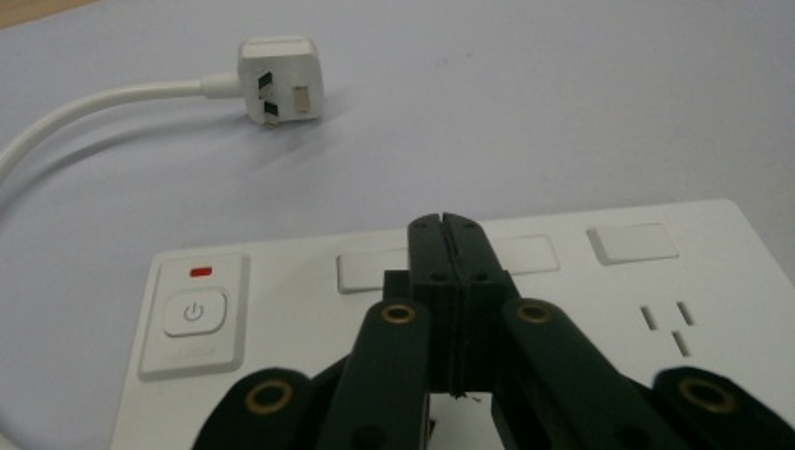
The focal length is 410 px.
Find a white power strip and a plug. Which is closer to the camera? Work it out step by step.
White power strip: pixel (660, 276), depth ~ 13.7 cm
Plug: pixel (280, 75), depth ~ 18.1 cm
Compare the depths: 13.7 < 18.1
Closer to the camera: white power strip
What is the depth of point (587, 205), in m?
0.183
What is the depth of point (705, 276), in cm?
13.8
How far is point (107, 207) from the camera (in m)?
0.176
